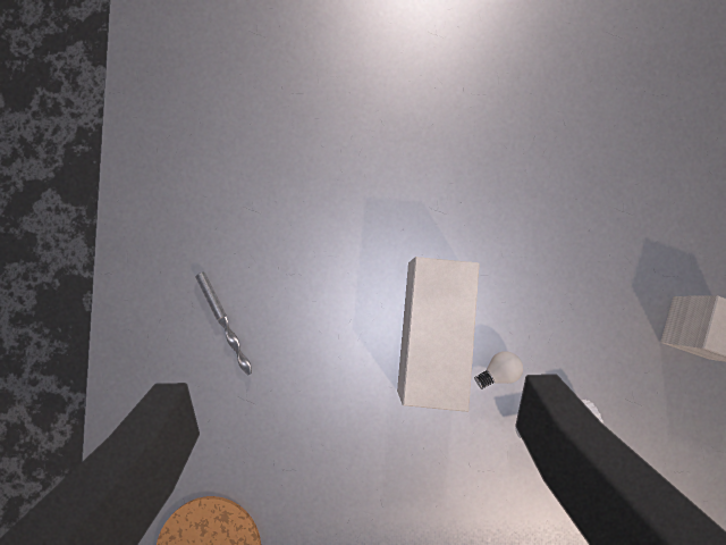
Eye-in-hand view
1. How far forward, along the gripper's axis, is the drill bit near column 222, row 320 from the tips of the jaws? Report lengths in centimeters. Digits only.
20.1
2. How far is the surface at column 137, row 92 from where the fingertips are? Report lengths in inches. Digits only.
14.8
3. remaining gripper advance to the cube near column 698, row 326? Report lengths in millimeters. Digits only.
167
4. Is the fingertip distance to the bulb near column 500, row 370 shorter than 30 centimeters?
Yes.
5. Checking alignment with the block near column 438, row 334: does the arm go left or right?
right
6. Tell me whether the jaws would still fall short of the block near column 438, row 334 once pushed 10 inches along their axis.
No.
